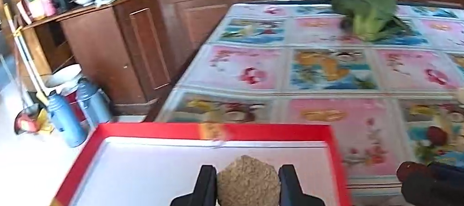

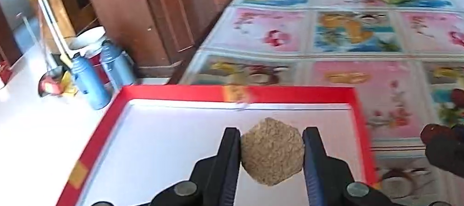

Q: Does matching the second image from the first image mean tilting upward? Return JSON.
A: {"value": "no"}
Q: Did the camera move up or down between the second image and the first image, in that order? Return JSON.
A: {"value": "up"}
